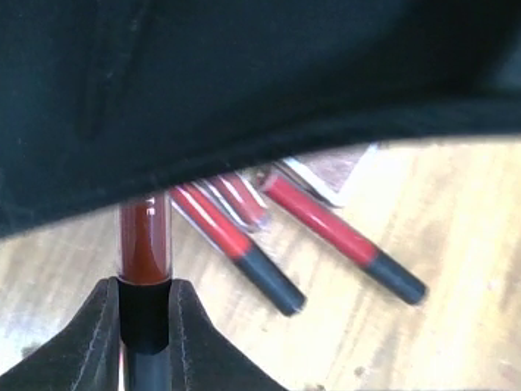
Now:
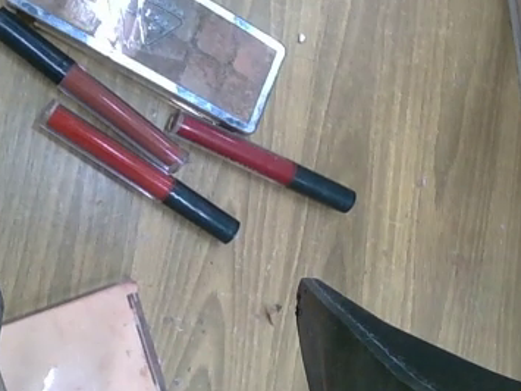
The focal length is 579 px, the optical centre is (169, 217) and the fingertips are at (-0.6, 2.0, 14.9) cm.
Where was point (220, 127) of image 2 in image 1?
[309, 193]
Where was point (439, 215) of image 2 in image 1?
[502, 321]
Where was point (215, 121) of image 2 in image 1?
[305, 186]
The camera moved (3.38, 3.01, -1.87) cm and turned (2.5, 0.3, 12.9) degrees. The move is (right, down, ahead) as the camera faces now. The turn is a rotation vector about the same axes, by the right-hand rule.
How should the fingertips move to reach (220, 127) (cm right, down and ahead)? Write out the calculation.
In image 1: (309, 193)
Lens distortion: small
Corrected for the turn = (309, 193) rotated by (-2.5, -0.3, -12.9) degrees = (300, 188)
Shift in x = 300 − 220 = 80 px
Pixels from centre = 300 − 169 = 131 px
Depth = (focal length × move right − pixels from centre × move ahead) ÷ shift = (579 × 3.38 − 131 × (-1.87)) ÷ 80 = (1957.02 − (-244.97)) ÷ 80 = 2201.99 ÷ 80 = 27.5 cm
Right of the camera = (x − centre x) × depth ÷ focal length = (220 − 169) × 27.5 ÷ 579 = 2.4 cm
Down from the camera = (y − centre y) × depth ÷ focal length = (127 − 217) × 27.5 ÷ 579 = -4.3 cm
Offset = (right, down, depth) − fingertips = (2.4, -4.3, 27.5) − (-0.6, 2.0, 14.9) = (3.0, -6.3, 12.6) cm
Is that point where the fingertips would close? no
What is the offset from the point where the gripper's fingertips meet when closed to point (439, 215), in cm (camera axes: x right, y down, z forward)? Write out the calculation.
In image 1: (502, 321)
Lens distortion: small
Corrected for the turn = (502, 321) rotated by (-2.5, -0.3, -12.9) degrees = (518, 270)
Shift in x = 518 − 439 = 79 px
Pixels from centre = 518 − 169 = 349 px
Depth = (focal length × move right − pixels from centre × move ahead) ÷ shift = (579 × 3.38 − 349 × (-1.87)) ÷ 79 = (1957.02 − (-652.63)) ÷ 79 = 2609.65 ÷ 79 = 33.0 cm
Right of the camera = (x − centre x) × depth ÷ focal length = (439 − 169) × 33.0 ÷ 579 = 15.4 cm
Down from the camera = (y − centre y) × depth ÷ focal length = (215 − 217) × 33.0 ÷ 579 = -0.1 cm
Offset = (right, down, depth) − fingertips = (15.4, -0.1, 33.0) − (-0.6, 2.0, 14.9) = (16.0, -2.1, 18.1) cm
Is that point where the fingertips would close? no
